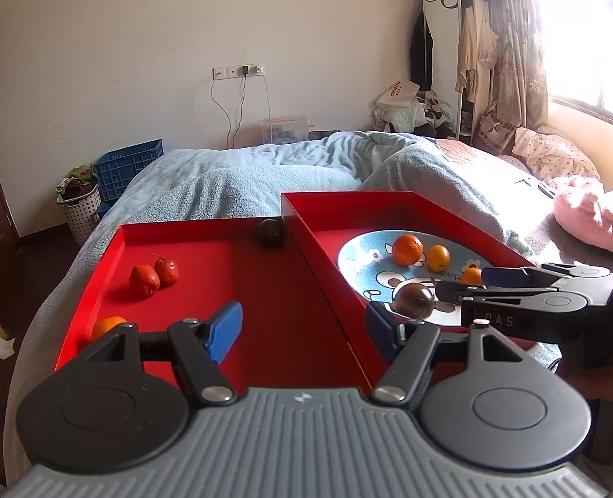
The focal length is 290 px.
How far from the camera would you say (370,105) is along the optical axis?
2143 mm

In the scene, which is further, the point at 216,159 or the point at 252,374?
the point at 216,159

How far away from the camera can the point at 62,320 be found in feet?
1.000

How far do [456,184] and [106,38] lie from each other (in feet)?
7.127

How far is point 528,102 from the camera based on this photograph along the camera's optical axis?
146.4 cm

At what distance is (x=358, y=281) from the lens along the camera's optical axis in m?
0.329

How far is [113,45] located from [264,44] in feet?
3.495

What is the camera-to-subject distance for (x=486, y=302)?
0.535 feet

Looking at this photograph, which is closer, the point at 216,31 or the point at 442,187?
the point at 442,187

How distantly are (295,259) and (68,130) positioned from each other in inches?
83.97

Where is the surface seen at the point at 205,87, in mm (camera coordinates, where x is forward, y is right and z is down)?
(1677, -678, -1080)

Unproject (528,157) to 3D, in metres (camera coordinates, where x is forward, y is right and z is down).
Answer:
(1.502, 1.525, -0.610)

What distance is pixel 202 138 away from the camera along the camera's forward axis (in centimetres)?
184.6

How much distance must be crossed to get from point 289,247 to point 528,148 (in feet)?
6.567

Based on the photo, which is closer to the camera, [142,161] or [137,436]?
[137,436]

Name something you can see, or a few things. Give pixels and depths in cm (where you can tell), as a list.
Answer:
- blue crate (128,173)
- laundry basket (79,208): 137.9 cm
- pink plush (587,212)
- dark fruit (270,232): 39.1 cm

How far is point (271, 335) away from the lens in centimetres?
26.4

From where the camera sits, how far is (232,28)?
1.513 meters
